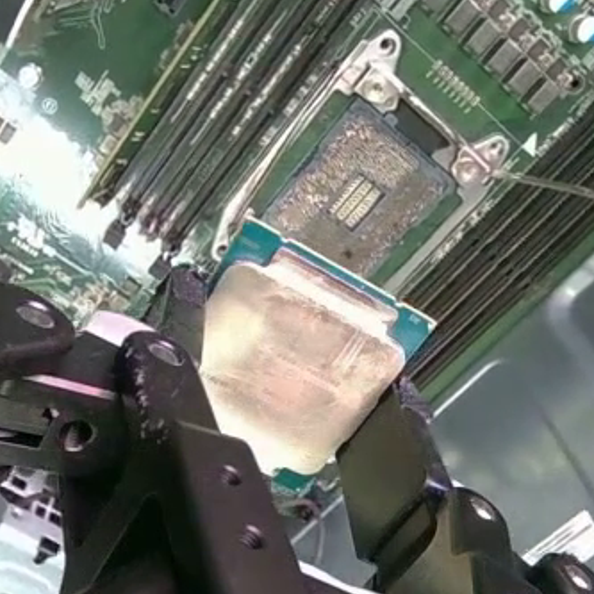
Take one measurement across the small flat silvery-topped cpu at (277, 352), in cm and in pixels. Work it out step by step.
Real size ≈ 4.1 cm
Edge pixels: (205, 310), (371, 408)
Size in the image = √((371 − 205)² + (408 − 310)²) = 193 px
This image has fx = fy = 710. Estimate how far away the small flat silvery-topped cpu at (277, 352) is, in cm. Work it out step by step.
Distance = focal length × real size / size in the image = 710 × 4.1 / 193 = 15.1 cm
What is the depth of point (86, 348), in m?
0.113
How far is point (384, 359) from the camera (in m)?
0.143
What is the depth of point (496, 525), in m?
0.117
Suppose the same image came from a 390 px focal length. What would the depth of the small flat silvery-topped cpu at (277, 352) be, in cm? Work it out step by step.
Distance = focal length × real size / size in the image = 390 × 4.1 / 193 = 8.3 cm
